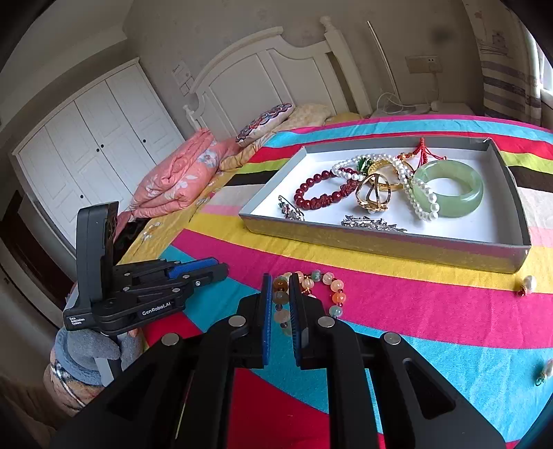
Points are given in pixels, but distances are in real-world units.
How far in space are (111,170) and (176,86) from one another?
1.02 meters

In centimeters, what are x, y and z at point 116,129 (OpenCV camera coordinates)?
(-161.3, -99.2, 150.9)

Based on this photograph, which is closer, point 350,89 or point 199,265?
point 199,265

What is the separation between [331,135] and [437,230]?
1.082 feet

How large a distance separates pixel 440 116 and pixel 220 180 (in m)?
1.03

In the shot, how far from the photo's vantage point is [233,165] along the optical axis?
3.638 feet

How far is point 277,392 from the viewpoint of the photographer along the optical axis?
0.11 meters

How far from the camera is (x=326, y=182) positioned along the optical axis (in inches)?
10.69

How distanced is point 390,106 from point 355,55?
1.031 feet

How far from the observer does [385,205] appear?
186mm

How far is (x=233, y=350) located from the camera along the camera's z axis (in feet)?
0.21

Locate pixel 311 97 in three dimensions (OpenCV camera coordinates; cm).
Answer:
(19.0, -73.8, 102.9)

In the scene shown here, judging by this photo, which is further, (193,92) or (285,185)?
(193,92)

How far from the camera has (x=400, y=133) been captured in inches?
11.63

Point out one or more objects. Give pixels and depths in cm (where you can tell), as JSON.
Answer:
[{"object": "folded pink quilt", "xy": [176, 176], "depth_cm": 100.2}, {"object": "bed", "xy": [461, 362]}, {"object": "pastel bead bracelet", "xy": [322, 287]}, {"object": "green jade bangle", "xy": [449, 190]}]

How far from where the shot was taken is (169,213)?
1.12 metres

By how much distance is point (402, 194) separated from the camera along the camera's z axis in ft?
0.63

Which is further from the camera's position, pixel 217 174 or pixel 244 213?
pixel 217 174
